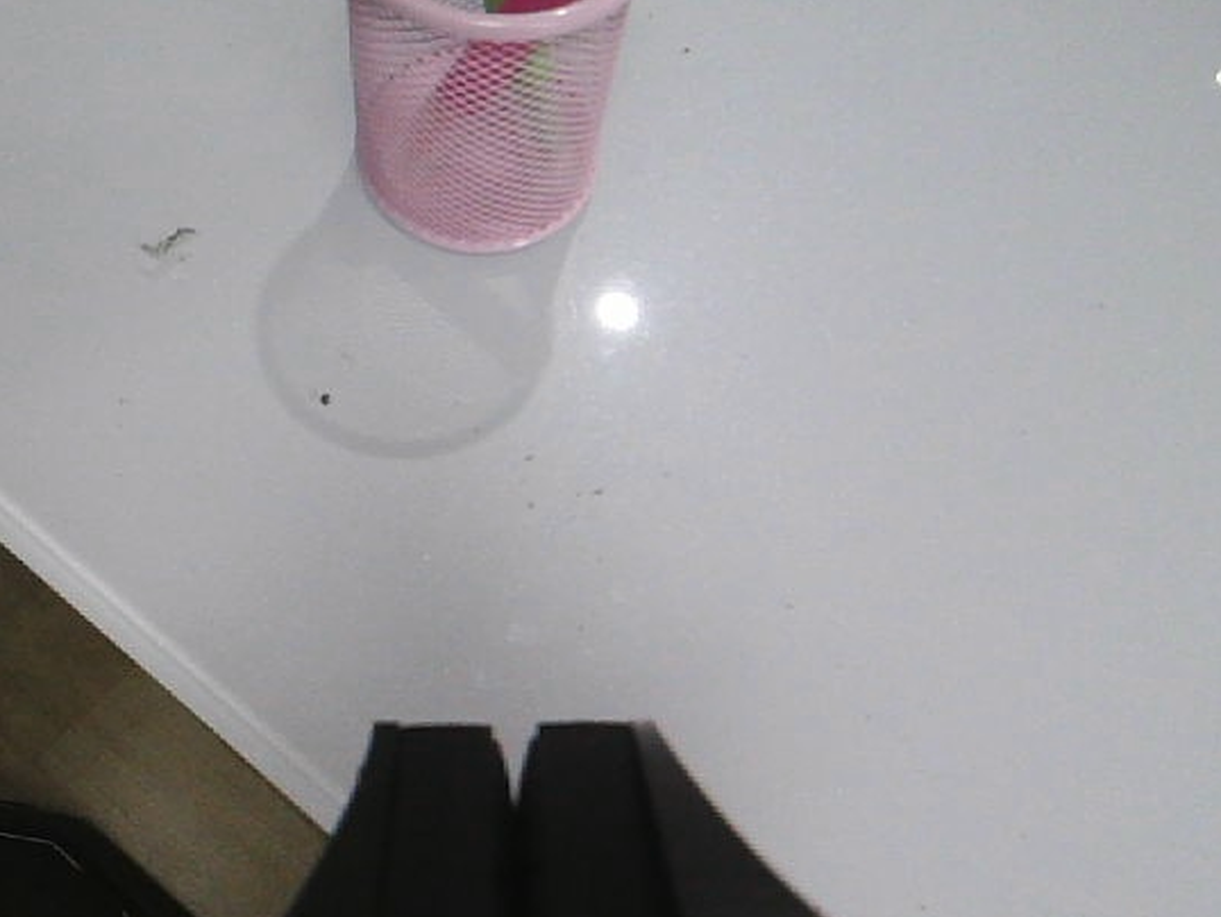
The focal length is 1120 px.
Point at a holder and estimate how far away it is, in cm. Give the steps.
Pixel: (486, 114)
Edge pixels: (357, 121), (602, 121)
Span in pixels = 602 - 357 = 245 px
Physical span: about 7.3 cm
Depth = focal length * physical span / span in pixels = 1120 * 7.3 / 245 = 33.4 cm
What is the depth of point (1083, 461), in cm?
35.5
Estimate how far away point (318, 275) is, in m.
0.360
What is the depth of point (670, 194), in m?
0.382
